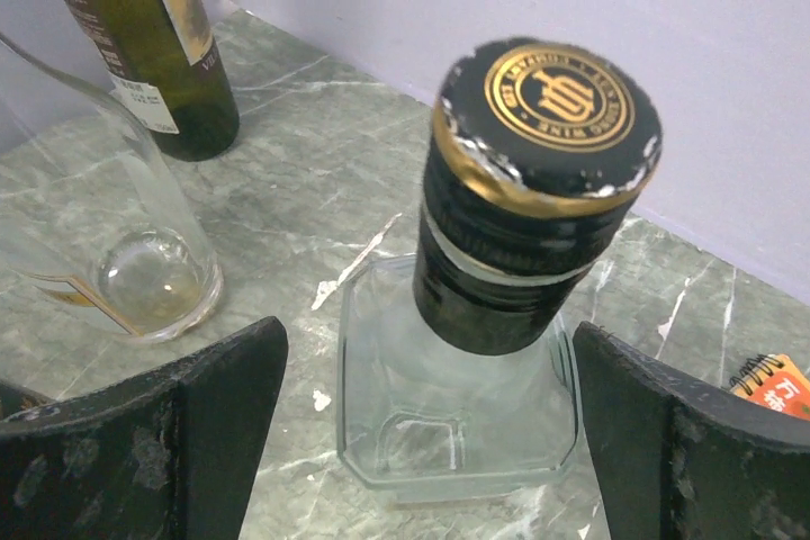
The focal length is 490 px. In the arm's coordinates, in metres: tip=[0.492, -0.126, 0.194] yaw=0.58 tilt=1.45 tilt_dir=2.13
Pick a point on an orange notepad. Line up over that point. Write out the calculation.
Orange notepad: pixel (788, 390)
Going straight down, the gripper lands at: (395, 454)
Offset right in the picture ≈ 0.268 m
Offset up in the picture ≈ 0.047 m
Picture right, in the arm's axes = (cos(yaw), sin(yaw)) = (cos(0.58), sin(0.58)) = (0.836, 0.548)
Picture up, in the arm's axes = (-sin(yaw), cos(yaw)) = (-0.548, 0.836)
Move = offset right * picture right + offset up * picture up = 0.268 * (0.836, 0.548) + 0.047 * (-0.548, 0.836) = (0.198, 0.186) m
Target = tip + move = (0.492, -0.126) + (0.198, 0.186) = (0.690, 0.060) m
Length of the move = sqrt(0.198^2 + 0.186^2) = 0.272 m
Lined up before moving (within 0.02 m)? 0.272 >= 0.02, so no
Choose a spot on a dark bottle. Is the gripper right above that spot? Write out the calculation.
Dark bottle: pixel (169, 68)
Going straight down, the gripper lands at: (395, 454)
Offset right in the picture ≈ -0.171 m
Offset up in the picture ≈ 0.219 m
Picture right, in the arm's axes = (cos(yaw), sin(yaw)) = (cos(0.58), sin(0.58)) = (0.836, 0.548)
Picture up, in the arm's axes = (-sin(yaw), cos(yaw)) = (-0.548, 0.836)
Move = offset right * picture right + offset up * picture up = -0.171 * (0.836, 0.548) + 0.219 * (-0.548, 0.836) = (-0.263, 0.089) m
Target = tip + move = (0.492, -0.126) + (-0.263, 0.089) = (0.229, -0.037) m
Length of the move = sqrt((-0.263)^2 + 0.089^2) = 0.278 m
Lined up (within 0.02 m)? 0.278 >= 0.02, so no
